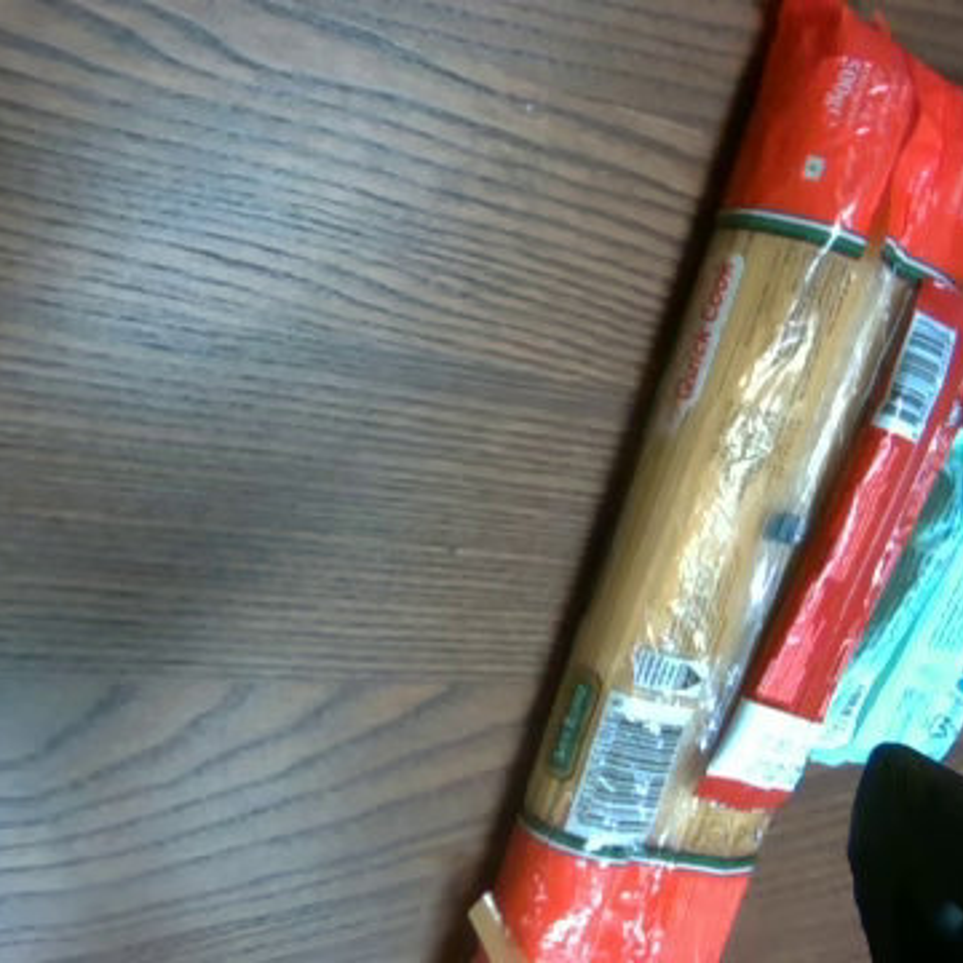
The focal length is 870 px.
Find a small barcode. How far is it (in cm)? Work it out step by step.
Position in the image: (921, 370)
Endpoints: (897, 432), (938, 324)
Span in pixels = √((938 − 897)² + (432 − 324)²) = 116 px
True span ≈ 3.1 cm
Depth = focal length × true span ÷ span in pixels = 870 × 3.1 ÷ 116 = 23.2 cm
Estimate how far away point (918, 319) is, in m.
0.234
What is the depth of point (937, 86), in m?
0.232
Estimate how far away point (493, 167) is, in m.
0.221
